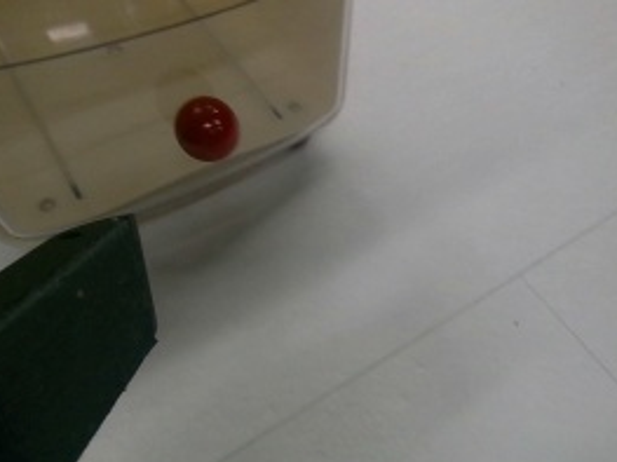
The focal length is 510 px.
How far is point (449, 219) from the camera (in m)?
0.203
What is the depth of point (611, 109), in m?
0.249
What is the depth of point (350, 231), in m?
0.195
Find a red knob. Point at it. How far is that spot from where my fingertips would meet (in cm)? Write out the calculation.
Where the fingertips would meet: pixel (391, 259), depth: about 10.8 cm
Red knob: pixel (207, 130), depth: about 13.6 cm
Ahead = object depth - fingertip depth = 13.6 - 10.8 = 2.8 cm
Right of the fingertips: about -4.8 cm
Down from the fingertips: about -3.6 cm
Straight-line distance = sqrt(ahead^2 + right^2 + down^2) = sqrt(2.8^2 + (-4.8)^2 + (-3.6)^2) = 6.6 cm
